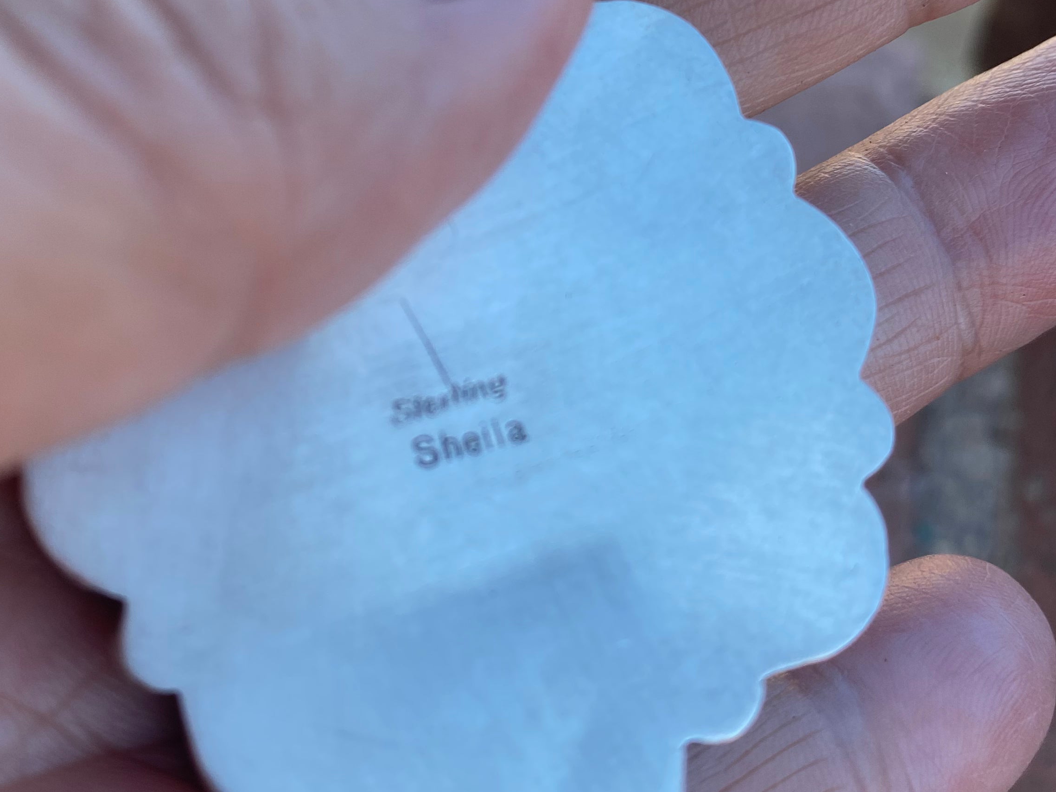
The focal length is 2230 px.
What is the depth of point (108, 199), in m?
0.092
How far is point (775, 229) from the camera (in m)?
0.121
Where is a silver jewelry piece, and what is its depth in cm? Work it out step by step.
Position in the image: (513, 496)
Endpoints: (214, 780), (813, 212)
Apparent span = √((813 - 214)² + (780 - 212)²) = 825 px
Real span ≈ 4.2 cm
Depth = focal length × real span / apparent span = 2230 × 4.2 / 825 = 11.4 cm
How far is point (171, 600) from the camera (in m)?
0.110
